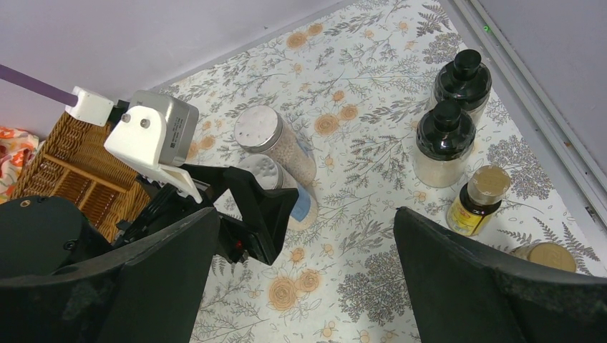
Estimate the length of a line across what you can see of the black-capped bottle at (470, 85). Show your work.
True span ≈ 5.7 cm
Edge pixels: (439, 73), (489, 93)
Span in pixels = √((489 - 439)² + (93 - 73)²) = 54 px
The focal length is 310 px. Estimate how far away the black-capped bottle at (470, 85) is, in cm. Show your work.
Distance = focal length × true span / span in pixels = 310 × 5.7 / 54 = 32.7 cm
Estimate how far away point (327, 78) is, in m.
0.535
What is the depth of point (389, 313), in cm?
37.9
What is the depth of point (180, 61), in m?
0.649
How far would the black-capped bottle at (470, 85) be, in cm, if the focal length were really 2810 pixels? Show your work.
Distance = focal length × true span / span in pixels = 2810 × 5.7 / 54 = 296.6 cm
